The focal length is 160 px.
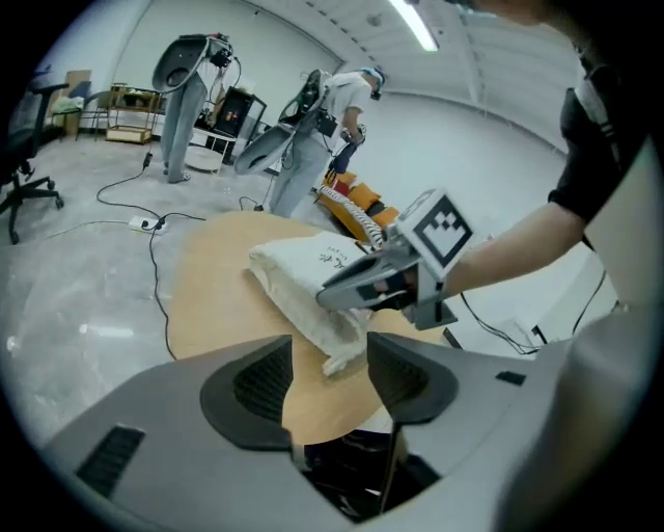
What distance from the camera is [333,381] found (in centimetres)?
18.4

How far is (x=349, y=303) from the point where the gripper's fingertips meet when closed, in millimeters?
62

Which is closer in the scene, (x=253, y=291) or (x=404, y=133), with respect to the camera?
(x=253, y=291)

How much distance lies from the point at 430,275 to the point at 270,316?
207 millimetres

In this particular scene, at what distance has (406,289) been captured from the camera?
16.2 centimetres

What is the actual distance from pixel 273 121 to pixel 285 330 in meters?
3.186

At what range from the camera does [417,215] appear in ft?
0.415

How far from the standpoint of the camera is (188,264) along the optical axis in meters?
0.182

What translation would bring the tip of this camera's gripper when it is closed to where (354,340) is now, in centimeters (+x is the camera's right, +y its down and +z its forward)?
(2.6, 5.8, 9.4)

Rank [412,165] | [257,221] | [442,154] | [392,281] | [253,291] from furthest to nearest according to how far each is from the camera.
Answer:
[412,165]
[442,154]
[257,221]
[253,291]
[392,281]

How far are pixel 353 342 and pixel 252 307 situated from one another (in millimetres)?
149

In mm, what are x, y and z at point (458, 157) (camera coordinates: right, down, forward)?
(1690, -1365, 1500)

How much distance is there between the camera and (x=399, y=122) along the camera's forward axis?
78.97 inches

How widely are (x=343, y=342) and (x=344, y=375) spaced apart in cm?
5.3

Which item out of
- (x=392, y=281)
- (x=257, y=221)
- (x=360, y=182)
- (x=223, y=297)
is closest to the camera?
(x=392, y=281)

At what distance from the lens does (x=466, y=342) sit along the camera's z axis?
1529mm

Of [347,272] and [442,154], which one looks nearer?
[347,272]

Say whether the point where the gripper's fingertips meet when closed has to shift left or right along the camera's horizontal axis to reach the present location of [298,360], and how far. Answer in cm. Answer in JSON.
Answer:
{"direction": "left", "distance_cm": 5.0}

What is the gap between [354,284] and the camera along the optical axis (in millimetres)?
164

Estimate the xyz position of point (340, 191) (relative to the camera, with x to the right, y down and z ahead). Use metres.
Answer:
(0.173, -1.119, 2.419)

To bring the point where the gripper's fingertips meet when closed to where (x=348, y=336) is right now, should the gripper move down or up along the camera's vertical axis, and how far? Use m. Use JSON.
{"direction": "down", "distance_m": 0.053}

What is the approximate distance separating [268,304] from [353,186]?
283.2cm

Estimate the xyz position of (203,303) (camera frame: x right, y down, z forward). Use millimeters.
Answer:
(-158, 54, 162)

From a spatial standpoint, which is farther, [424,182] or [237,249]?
[424,182]

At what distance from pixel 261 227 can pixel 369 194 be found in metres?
2.239

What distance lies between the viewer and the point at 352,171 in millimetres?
2689

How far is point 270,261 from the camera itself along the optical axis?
0.238 m
